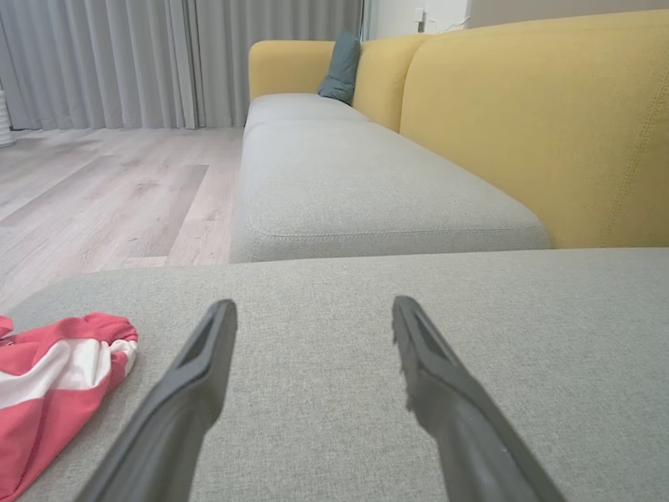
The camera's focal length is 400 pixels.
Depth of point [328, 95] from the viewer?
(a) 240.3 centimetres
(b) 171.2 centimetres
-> a
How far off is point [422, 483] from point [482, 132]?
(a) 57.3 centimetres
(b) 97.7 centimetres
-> b
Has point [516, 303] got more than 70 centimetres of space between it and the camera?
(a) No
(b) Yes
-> a
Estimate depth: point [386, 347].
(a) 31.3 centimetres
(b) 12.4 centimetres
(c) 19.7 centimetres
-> a
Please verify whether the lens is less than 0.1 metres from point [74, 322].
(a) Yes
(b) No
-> b
